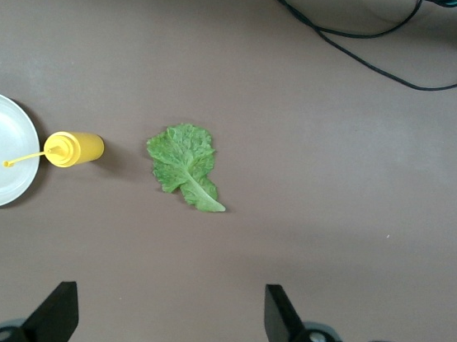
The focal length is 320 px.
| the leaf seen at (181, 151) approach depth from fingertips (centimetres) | 39 |
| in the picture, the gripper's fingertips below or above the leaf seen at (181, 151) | below |
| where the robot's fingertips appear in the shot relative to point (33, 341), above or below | above |
